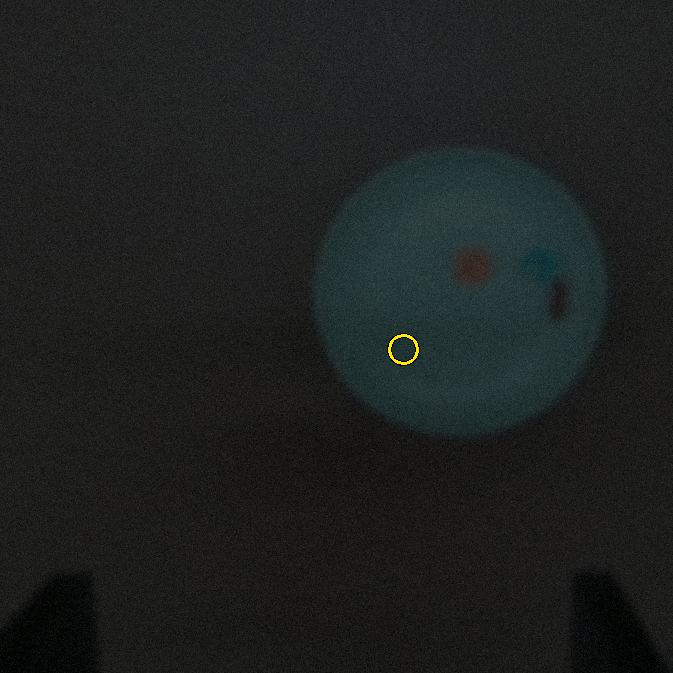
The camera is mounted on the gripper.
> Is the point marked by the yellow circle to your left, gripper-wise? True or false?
false
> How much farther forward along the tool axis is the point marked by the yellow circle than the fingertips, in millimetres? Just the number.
406
